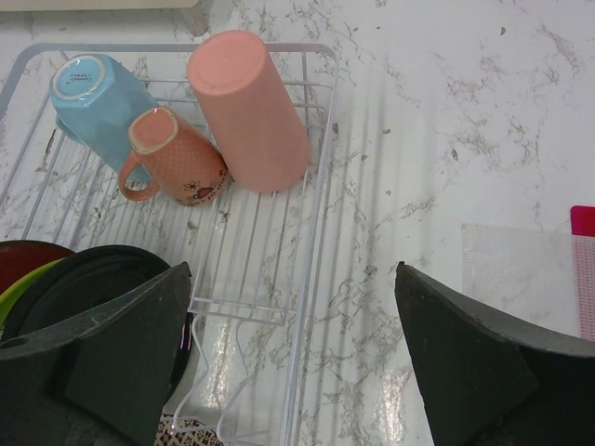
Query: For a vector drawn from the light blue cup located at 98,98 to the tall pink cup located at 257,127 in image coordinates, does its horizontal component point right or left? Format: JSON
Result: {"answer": "right"}
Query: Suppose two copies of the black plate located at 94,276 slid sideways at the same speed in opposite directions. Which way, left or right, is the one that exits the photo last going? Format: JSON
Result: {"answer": "right"}
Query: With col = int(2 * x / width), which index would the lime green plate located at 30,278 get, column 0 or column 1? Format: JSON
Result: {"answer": "column 0"}
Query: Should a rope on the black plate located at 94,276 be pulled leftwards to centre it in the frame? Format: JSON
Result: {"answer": "no"}
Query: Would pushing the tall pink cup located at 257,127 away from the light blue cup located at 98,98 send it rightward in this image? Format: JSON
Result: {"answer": "yes"}
